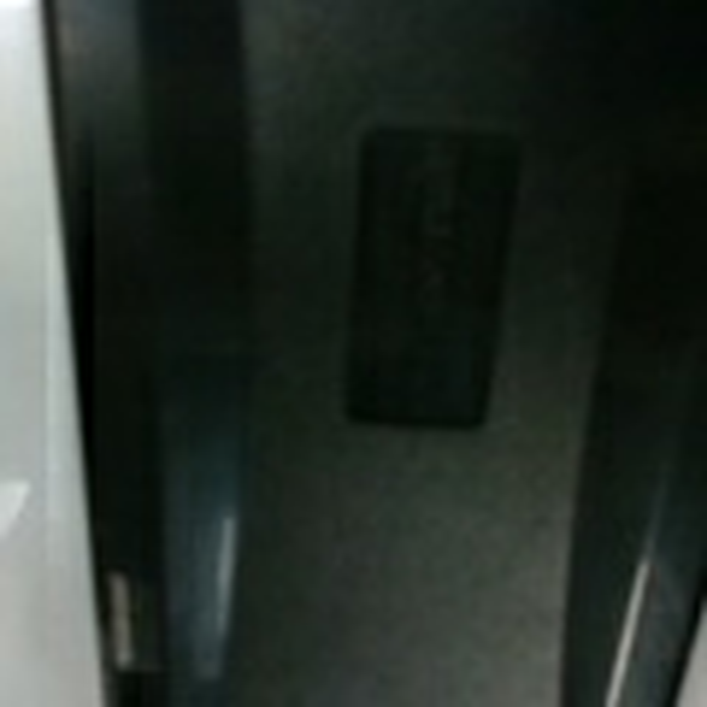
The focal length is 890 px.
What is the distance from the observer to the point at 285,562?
0.230 ft

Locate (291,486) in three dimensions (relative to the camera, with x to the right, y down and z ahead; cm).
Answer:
(-0.7, 0.8, 6.7)

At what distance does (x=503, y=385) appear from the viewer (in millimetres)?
63

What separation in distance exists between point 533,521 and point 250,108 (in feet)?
0.118

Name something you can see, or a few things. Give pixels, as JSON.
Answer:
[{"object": "black block eraser", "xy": [433, 279]}]

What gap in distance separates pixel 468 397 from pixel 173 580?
0.092ft

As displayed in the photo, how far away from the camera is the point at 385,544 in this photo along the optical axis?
0.069 meters

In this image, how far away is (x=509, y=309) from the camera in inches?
2.41

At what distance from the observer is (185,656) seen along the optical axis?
7.4 cm

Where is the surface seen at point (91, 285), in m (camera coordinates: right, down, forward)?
(-0.020, -0.006, 0.061)

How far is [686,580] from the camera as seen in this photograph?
0.069 meters

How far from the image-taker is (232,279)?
0.061 m

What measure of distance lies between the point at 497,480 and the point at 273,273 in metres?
0.022

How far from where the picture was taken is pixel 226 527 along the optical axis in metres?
0.069
